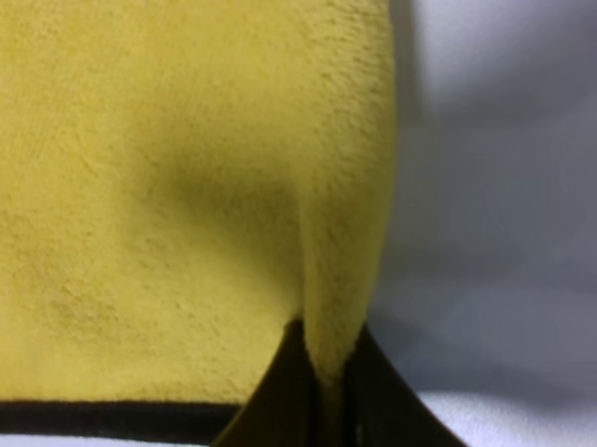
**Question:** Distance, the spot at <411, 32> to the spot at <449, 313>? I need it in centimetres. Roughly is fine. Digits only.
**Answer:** 6

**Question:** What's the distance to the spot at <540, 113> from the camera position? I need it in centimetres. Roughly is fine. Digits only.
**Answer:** 10

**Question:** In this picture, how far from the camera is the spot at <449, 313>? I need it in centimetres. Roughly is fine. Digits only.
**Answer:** 12

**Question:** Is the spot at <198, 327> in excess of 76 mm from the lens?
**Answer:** yes

